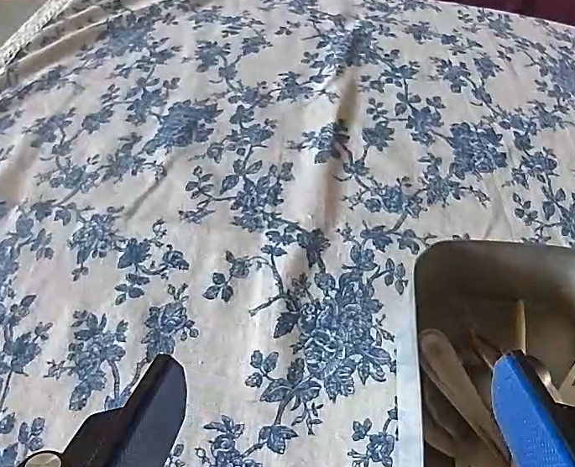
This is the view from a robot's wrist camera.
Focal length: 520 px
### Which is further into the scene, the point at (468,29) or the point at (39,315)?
the point at (468,29)

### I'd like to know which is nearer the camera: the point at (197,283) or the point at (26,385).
The point at (26,385) sits closer.

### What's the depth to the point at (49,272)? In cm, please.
The depth is 30.0 cm.

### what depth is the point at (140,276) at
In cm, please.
The point at (140,276) sits about 30.1 cm away.

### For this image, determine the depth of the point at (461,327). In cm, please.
Around 27.6 cm.

